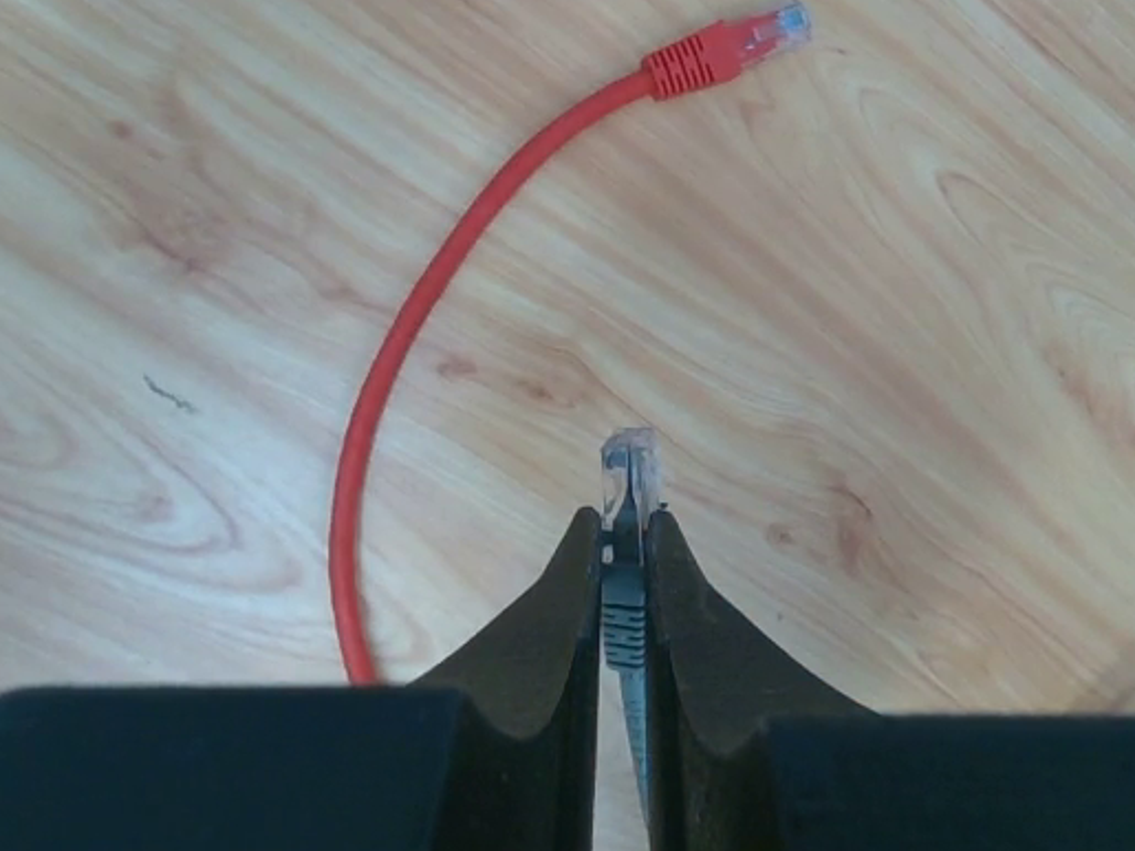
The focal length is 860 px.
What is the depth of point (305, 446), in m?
0.208
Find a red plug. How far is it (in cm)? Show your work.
Position in the image: (708, 58)
Edges: (720, 22), (737, 74)
Span in the image = √((737 - 720)² + (74 - 22)²) = 55 px
Real span ≈ 1.3 cm
Depth = focal length × real span / span in the image = 860 × 1.3 / 55 = 20.3 cm
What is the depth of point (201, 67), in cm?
19.7
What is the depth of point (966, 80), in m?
0.232
